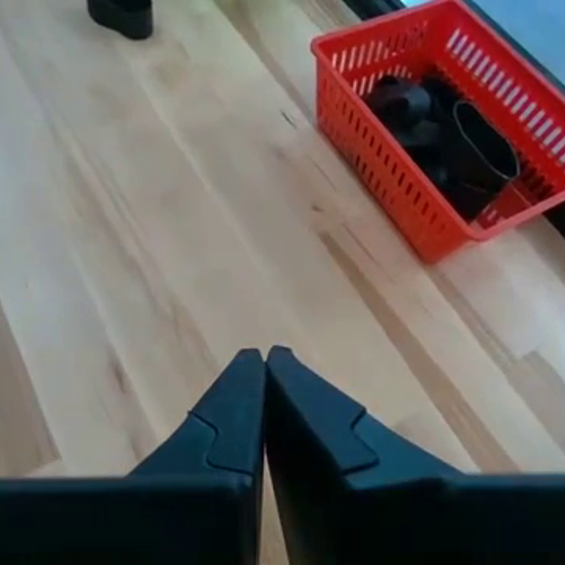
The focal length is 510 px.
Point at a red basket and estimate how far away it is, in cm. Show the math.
Position in the image: (432, 38)
Edge pixels: (368, 184), (525, 61)
Apparent span = sqrt((525 - 368)^2 + (184 - 61)^2) = 199 px
Physical span ≈ 11.8 cm
Depth = focal length * physical span / apparent span = 510 * 11.8 / 199 = 30.2 cm
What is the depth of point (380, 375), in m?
0.268
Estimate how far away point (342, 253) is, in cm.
29.9
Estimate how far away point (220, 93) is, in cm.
35.0
